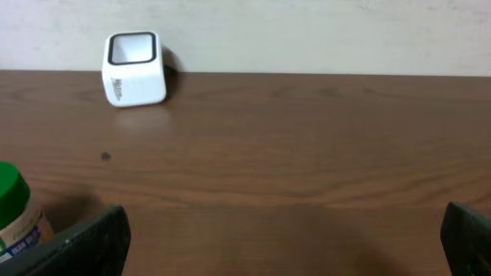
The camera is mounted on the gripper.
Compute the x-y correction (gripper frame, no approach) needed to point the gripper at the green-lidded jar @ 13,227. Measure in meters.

left 0.183 m, down 0.083 m

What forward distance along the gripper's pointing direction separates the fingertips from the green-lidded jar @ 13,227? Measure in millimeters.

88 mm

